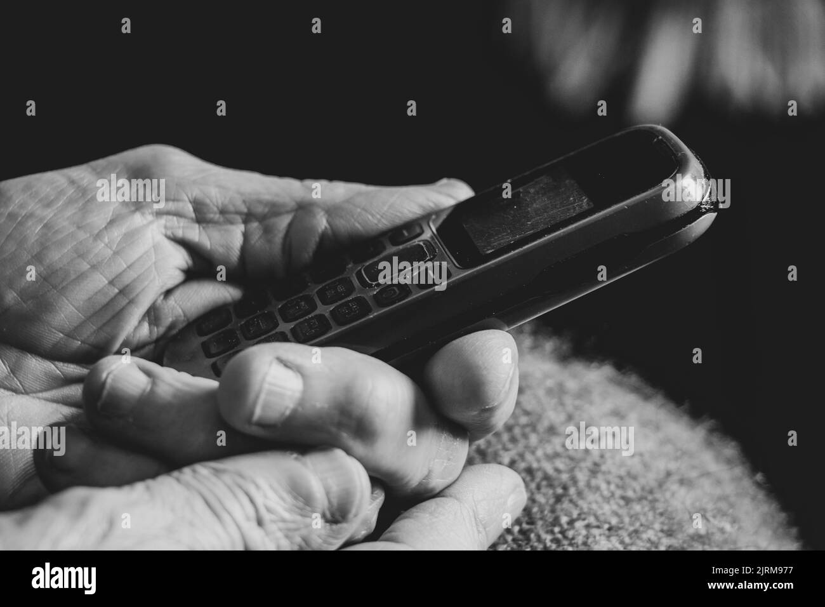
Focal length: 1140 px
Based on the photo, the length of the phone display screen at column 555, row 195 is estimated at 2 inches.
